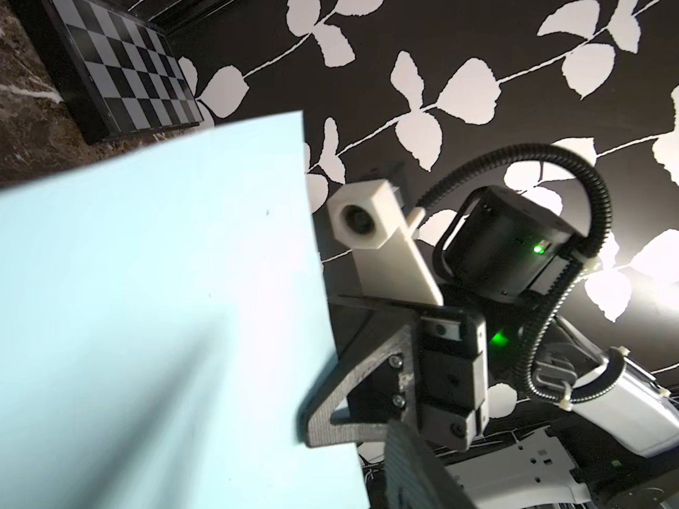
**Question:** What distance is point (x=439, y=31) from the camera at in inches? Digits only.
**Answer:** 24.7

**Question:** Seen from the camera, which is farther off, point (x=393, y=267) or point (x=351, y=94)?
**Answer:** point (x=351, y=94)

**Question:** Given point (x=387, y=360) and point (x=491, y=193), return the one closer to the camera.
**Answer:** point (x=387, y=360)

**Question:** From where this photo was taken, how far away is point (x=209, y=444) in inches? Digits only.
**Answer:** 4.2

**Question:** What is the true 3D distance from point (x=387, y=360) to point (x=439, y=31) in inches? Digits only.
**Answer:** 24.4

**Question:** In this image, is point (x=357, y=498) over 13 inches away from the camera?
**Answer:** No

